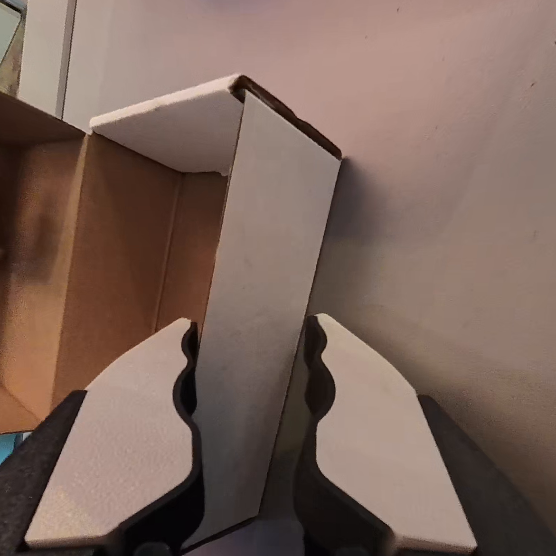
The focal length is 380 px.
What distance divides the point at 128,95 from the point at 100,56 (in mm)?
74

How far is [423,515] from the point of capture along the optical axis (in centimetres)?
6.1

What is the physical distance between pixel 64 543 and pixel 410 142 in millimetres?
143

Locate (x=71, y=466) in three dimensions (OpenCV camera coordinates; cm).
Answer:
(-3.9, 3.6, 6.5)

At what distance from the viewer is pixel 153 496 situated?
0.199 ft

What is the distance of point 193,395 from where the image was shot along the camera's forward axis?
0.324 ft

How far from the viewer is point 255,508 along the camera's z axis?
145 mm

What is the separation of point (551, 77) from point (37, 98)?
0.480 m

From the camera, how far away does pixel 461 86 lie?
0.131 metres

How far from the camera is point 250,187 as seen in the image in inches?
4.90

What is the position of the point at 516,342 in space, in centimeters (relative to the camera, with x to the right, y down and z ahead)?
(6.4, 1.9, 10.5)

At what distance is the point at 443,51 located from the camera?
0.137 meters

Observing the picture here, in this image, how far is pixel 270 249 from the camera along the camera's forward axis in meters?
0.134

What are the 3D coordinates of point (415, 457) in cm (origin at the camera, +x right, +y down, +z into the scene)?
(2.7, 3.6, 7.3)

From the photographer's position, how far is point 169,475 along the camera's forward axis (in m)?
0.065
